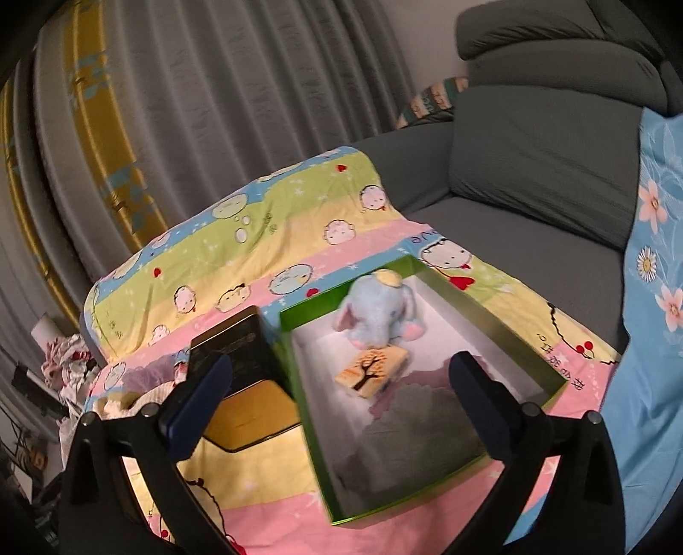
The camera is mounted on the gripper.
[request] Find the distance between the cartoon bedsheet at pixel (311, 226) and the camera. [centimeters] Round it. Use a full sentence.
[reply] The camera sees the cartoon bedsheet at pixel (311, 226) at a depth of 63 cm.
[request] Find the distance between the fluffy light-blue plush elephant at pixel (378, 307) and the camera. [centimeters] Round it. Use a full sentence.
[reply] The camera sees the fluffy light-blue plush elephant at pixel (378, 307) at a depth of 28 cm.
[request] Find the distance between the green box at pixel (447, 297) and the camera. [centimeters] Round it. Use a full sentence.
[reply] The camera sees the green box at pixel (447, 297) at a depth of 30 cm.
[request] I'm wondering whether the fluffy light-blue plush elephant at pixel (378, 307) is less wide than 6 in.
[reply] Yes.
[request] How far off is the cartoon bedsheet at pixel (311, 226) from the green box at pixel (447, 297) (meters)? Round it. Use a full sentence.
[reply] The green box at pixel (447, 297) and the cartoon bedsheet at pixel (311, 226) sit about 0.42 m from each other.
